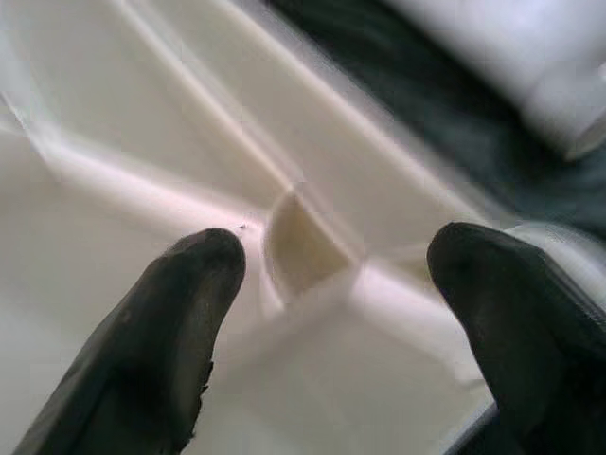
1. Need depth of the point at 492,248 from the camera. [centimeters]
7.9
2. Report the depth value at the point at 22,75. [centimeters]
15.9
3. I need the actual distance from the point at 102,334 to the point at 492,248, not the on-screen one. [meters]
0.074
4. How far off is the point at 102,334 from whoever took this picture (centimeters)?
6.1
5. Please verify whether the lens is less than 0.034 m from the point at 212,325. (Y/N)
N
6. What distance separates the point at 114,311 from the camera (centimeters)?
6.6
